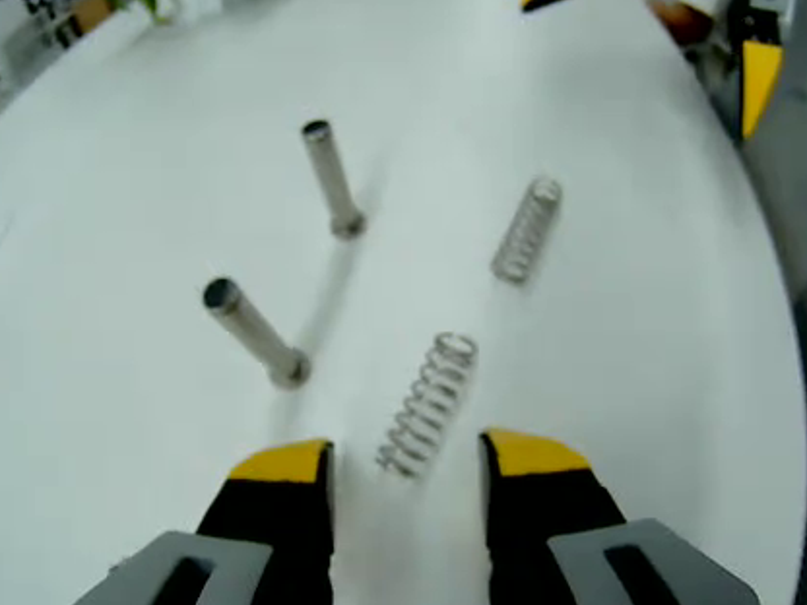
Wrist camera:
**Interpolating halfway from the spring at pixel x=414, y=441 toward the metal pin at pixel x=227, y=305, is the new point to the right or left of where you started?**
Left.

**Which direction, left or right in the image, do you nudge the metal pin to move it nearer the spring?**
Right.

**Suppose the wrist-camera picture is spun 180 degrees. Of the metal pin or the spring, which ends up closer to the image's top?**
The spring.

